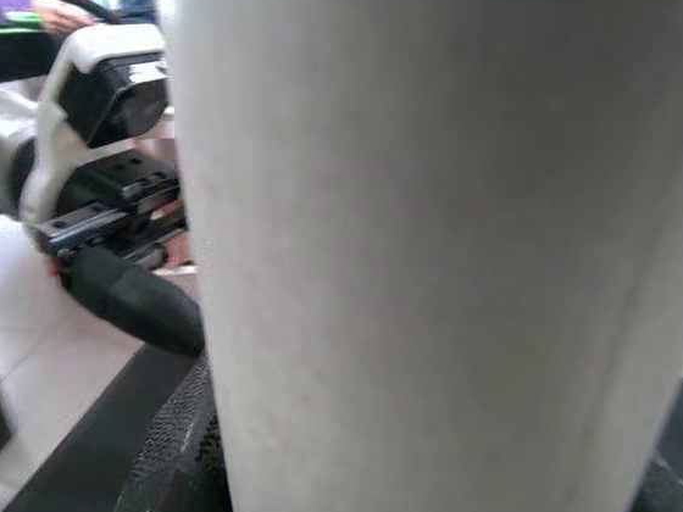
<question>How far is the point at (139, 221) from me, looking through this camera? No need to be exact. Say it as you would aloud.</question>
<answer>Two hundred fourteen millimetres</answer>
<question>How far is the point at (25, 134) from me, looking through this camera? No need to be exact. Say it as you would aloud.</question>
<answer>Two hundred fifteen millimetres</answer>
<question>How far is the point at (439, 120) from me, looking through this camera? No need to be exact. Say it as you would aloud.</question>
<answer>Forty-one millimetres</answer>
<question>How far is the point at (92, 221) from me, looking through this camera? No need to be exact. Say it as you would aloud.</question>
<answer>One hundred ninety-two millimetres</answer>
<question>How far is the point at (88, 256) from me, looking through this camera? No need to be exact. Say it as you would aloud.</question>
<answer>One hundred eighty-four millimetres</answer>
<question>How far is the point at (246, 38) from me, looking through this camera? No need to be exact. Say it as you would aloud.</question>
<answer>Forty-three millimetres</answer>
<question>Can you measure the point at (678, 487) to the point at (25, 134)? No need to be exact. Say it as you would aloud.</question>
<answer>Two hundred fifty-three millimetres</answer>
<question>Depth estimate for the point at (678, 487), please. No need to be exact. Say it as you would aloud.</question>
<answer>Sixty-seven millimetres</answer>
